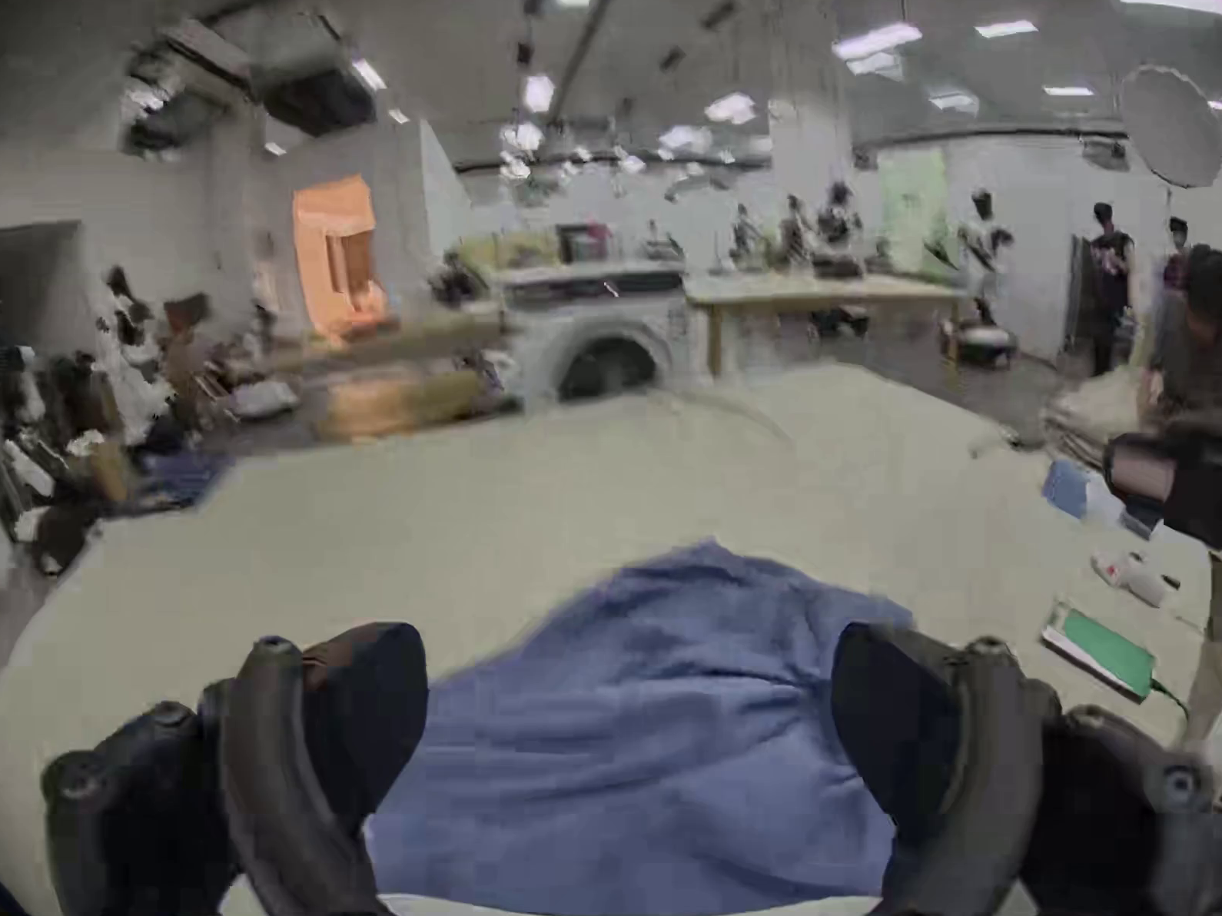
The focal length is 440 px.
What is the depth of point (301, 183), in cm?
425.4
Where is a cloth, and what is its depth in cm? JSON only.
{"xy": [650, 758], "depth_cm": 24.5}
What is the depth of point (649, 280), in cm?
133.2
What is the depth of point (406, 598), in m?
0.434
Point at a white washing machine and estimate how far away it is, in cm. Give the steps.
Location: (604, 328)
Endpoints: (510, 340), (691, 318)
Apparent span = √((691 - 510)² + (340 - 318)²) = 182 px
Real span ≈ 58.7 cm
Depth = focal length × real span / apparent span = 440 × 58.7 / 182 = 141.9 cm
